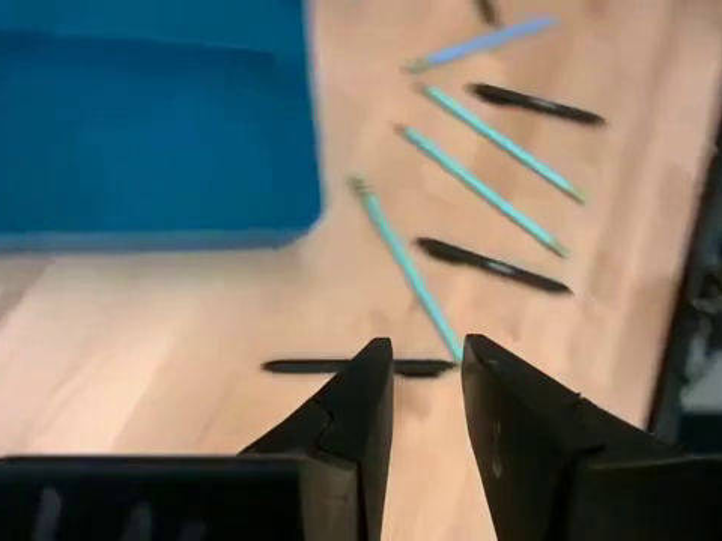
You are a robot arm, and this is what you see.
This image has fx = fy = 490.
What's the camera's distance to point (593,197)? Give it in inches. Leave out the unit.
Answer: 17.9
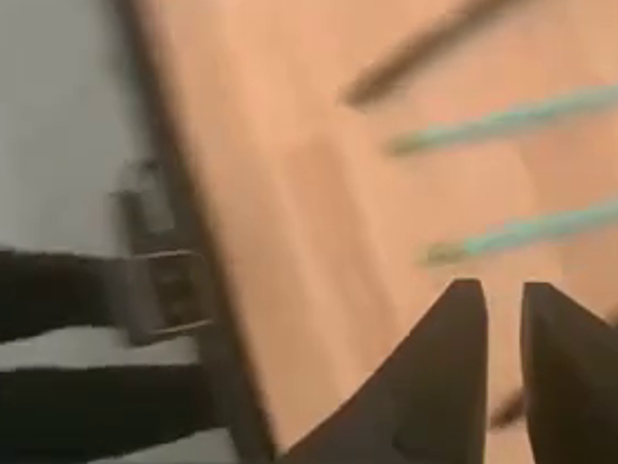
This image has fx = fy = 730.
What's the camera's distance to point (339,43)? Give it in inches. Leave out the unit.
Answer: 15.6
